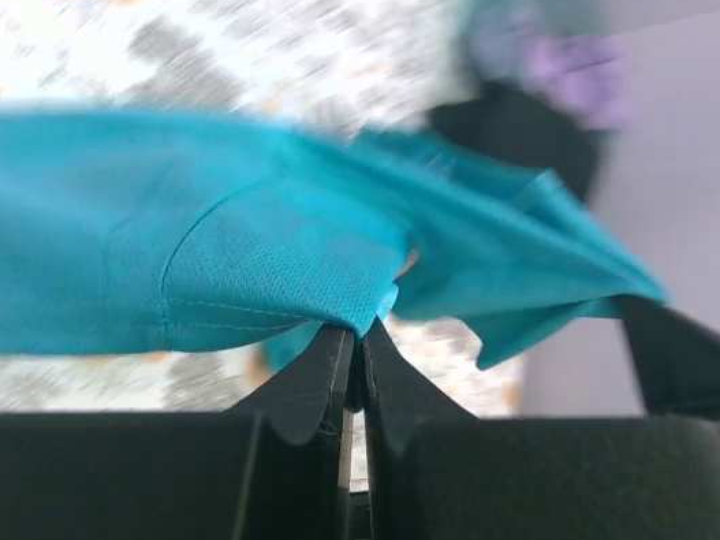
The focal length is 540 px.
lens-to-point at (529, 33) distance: 723 mm
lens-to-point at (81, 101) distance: 339 mm
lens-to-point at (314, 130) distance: 491 mm
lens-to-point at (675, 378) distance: 332 mm
